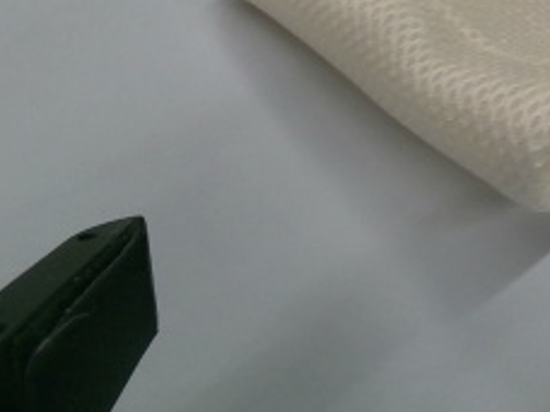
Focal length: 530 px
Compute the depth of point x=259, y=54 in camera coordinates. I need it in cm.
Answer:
Approx. 20.3 cm
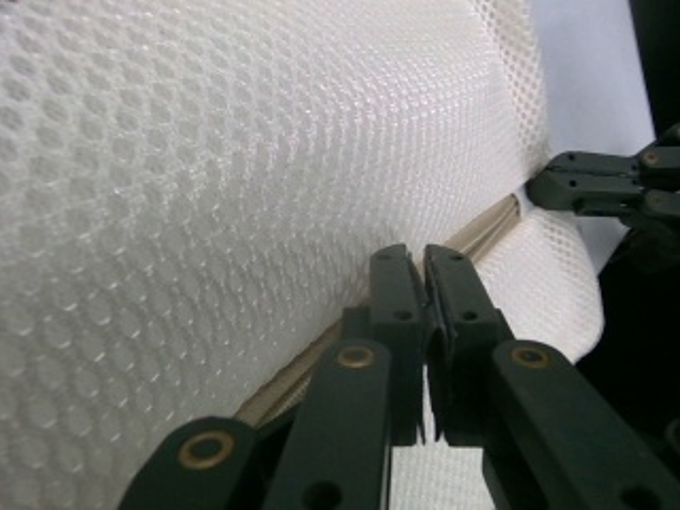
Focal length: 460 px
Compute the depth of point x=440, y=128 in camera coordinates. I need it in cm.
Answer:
Approx. 15.4 cm
